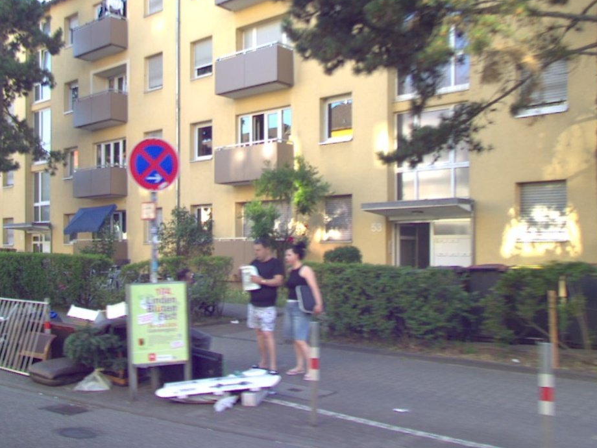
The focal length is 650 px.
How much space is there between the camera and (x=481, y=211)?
16.1 metres

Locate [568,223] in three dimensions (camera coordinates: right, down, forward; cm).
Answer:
(582, 0, 1518)

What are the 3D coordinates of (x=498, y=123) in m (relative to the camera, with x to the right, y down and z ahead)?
(4.55, -2.25, 15.86)

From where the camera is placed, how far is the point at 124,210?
24191 millimetres

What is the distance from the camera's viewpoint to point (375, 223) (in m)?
17.7

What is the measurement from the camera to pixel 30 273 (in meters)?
14.8

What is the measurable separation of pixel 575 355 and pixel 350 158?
1057cm

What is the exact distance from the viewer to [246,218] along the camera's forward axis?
20905mm

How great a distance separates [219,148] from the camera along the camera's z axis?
21267mm

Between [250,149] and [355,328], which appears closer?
[355,328]

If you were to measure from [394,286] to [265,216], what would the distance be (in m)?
8.37

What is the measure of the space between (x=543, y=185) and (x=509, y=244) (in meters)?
1.47

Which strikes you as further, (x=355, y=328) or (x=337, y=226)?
(x=337, y=226)

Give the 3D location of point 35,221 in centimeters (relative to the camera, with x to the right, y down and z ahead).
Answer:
(-1233, -13, 2907)

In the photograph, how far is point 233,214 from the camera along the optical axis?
2065cm

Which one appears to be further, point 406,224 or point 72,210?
point 72,210

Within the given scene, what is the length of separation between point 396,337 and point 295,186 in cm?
831

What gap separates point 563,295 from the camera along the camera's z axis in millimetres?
8065

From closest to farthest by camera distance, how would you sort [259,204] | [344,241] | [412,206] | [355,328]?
[355,328], [412,206], [259,204], [344,241]

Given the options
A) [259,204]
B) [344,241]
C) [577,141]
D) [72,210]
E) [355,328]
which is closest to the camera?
[355,328]

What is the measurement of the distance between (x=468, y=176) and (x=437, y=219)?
127 cm

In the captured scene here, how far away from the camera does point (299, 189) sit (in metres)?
17.2

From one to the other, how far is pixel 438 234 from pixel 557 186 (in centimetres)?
508
